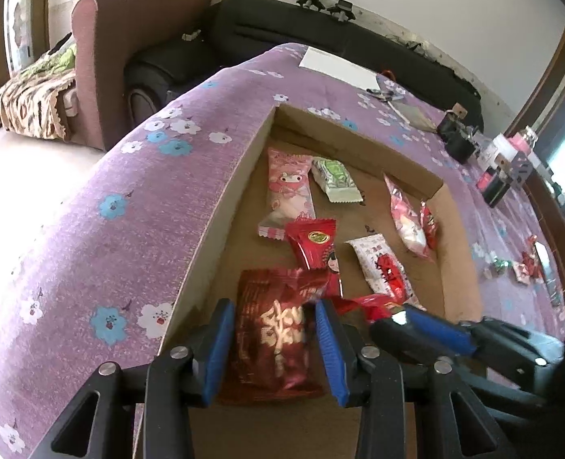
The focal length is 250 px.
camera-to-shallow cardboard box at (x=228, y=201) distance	14.8 cm.
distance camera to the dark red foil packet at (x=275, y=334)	11.7 cm.
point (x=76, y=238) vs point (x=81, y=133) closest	Point (x=76, y=238).
